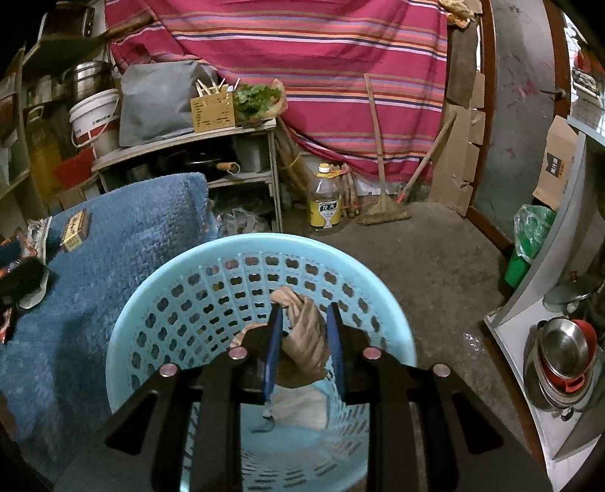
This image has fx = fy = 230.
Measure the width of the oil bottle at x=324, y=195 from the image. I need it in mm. 155 millimeters
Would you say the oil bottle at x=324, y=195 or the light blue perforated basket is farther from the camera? The oil bottle
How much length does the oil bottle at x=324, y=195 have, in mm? 339 millimeters
